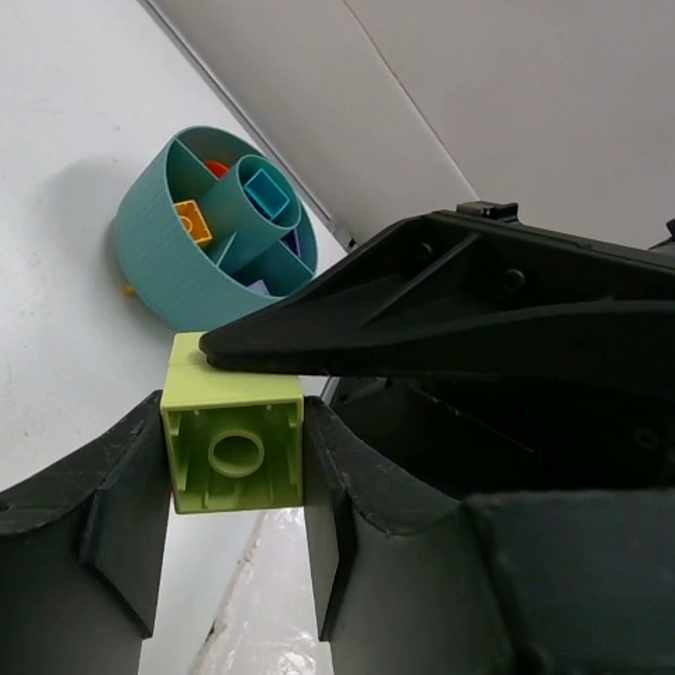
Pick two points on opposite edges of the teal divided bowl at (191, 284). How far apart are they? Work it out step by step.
Real size ≈ 14.2 cm
Edge pixels: (122, 269), (291, 185)
Size in the image = √((291 - 122)² + (269 - 185)²) = 189 px
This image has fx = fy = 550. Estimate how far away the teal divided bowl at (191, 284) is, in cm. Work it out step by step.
Depth = focal length · real size / size in the image = 550 · 14.2 / 189 = 41.3 cm
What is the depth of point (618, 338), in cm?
10.9
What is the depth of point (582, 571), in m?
0.031
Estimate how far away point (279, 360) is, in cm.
13.2
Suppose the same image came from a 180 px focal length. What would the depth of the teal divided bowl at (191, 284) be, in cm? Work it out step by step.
Depth = focal length · real size / size in the image = 180 · 14.2 / 189 = 13.5 cm
